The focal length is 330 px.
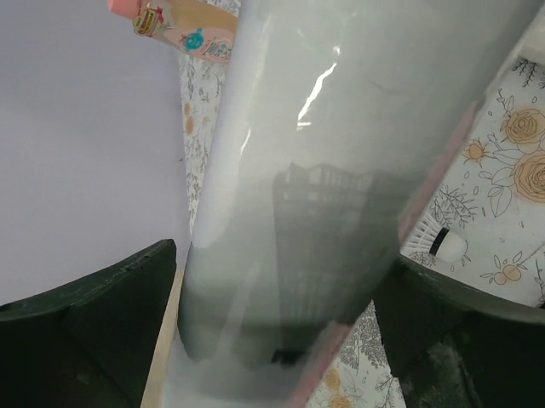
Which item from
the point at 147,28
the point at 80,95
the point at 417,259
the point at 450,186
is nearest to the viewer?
the point at 450,186

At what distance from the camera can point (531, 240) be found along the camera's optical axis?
0.25m

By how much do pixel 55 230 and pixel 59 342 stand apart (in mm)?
581

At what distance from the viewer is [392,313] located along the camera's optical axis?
0.12 meters

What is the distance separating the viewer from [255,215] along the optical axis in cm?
7.9

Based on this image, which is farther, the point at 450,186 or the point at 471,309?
the point at 450,186

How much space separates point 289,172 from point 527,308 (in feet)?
0.23

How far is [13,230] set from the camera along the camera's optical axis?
518mm

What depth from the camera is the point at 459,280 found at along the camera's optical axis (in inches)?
11.46

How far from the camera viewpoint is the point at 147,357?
0.12 m

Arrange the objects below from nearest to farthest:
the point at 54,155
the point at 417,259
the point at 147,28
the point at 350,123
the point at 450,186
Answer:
the point at 350,123
the point at 450,186
the point at 417,259
the point at 147,28
the point at 54,155

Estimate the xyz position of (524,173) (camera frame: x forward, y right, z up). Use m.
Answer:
(0.255, 0.195, 0.026)

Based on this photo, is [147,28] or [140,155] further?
[140,155]

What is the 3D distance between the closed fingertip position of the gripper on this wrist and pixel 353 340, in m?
0.28

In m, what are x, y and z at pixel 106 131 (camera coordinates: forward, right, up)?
(0.634, -0.321, 0.146)

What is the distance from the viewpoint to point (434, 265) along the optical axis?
308 mm

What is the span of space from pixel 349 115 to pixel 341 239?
2.9cm

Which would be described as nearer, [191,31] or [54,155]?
[191,31]

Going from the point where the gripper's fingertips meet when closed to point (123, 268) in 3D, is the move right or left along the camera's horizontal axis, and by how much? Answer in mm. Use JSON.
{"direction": "left", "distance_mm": 48}

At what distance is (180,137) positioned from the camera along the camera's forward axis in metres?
0.73

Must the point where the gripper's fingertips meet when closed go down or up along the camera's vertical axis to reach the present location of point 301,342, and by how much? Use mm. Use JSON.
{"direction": "down", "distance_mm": 20}

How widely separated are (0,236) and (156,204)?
0.25 metres

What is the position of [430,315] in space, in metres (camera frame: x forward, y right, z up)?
(0.091, 0.043, -0.030)

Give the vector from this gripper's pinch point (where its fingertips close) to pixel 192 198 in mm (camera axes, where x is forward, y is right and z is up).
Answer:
(541, -168, 37)

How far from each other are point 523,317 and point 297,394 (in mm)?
70

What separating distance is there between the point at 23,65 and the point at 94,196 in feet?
0.81

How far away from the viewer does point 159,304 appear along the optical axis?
132 mm
